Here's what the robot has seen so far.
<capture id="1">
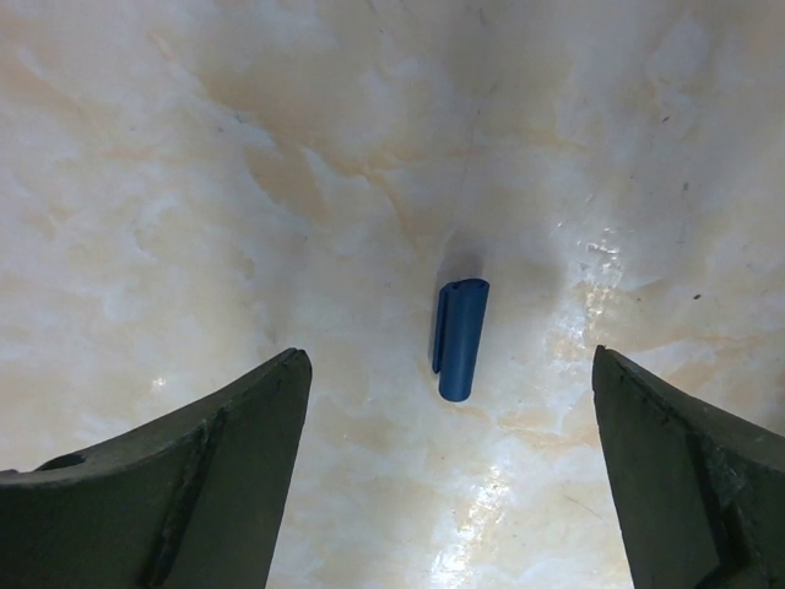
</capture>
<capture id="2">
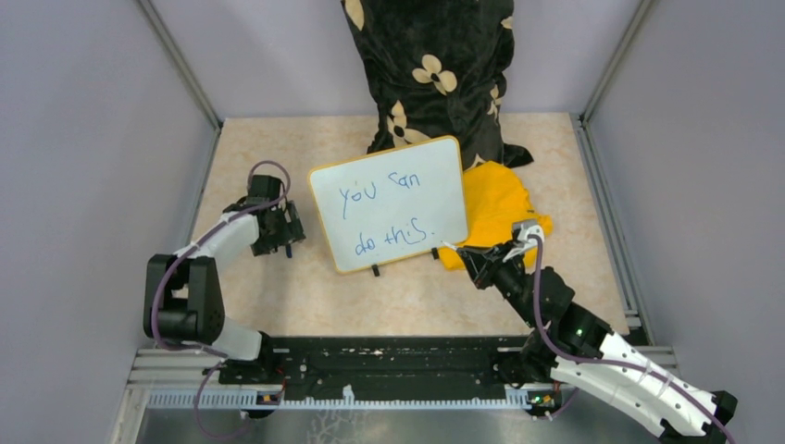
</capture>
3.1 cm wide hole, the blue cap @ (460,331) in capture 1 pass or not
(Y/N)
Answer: Y
